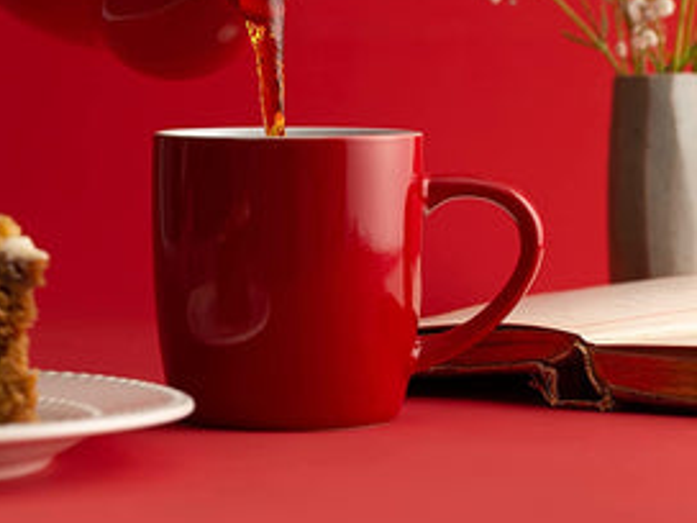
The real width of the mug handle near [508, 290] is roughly 1.7 inches.
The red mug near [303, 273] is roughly 3.8 inches across.
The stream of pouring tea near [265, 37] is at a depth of 39.1 inches.
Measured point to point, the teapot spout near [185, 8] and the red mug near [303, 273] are 3.8 inches apart.
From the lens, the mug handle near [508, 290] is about 40.1 inches away.
